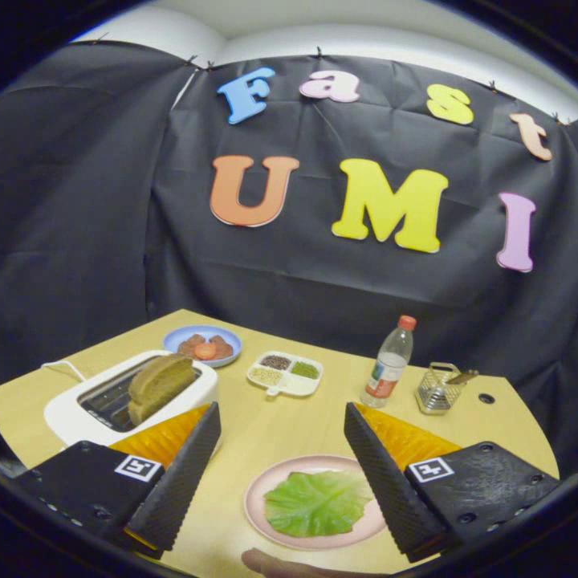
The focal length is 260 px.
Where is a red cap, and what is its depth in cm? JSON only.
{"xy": [408, 323], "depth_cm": 44.2}
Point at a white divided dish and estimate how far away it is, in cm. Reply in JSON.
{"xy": [284, 387], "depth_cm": 51.1}
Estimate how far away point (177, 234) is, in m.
0.866
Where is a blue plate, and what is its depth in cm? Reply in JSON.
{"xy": [186, 333], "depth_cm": 66.3}
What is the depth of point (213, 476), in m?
0.257
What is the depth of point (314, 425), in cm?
41.8
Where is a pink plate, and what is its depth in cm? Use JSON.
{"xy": [269, 480], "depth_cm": 25.9}
